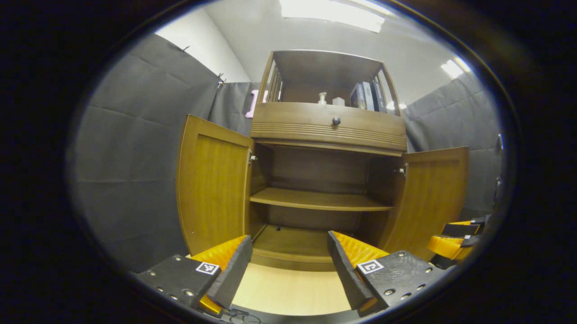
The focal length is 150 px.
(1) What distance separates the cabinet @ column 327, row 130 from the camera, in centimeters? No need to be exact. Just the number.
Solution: 38
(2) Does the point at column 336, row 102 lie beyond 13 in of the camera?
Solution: yes
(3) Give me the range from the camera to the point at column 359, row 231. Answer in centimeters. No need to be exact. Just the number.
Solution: 65
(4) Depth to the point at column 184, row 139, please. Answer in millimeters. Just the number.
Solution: 201
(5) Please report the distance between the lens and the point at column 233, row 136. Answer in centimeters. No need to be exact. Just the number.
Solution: 35
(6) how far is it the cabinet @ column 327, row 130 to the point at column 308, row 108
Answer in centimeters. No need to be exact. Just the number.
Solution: 9
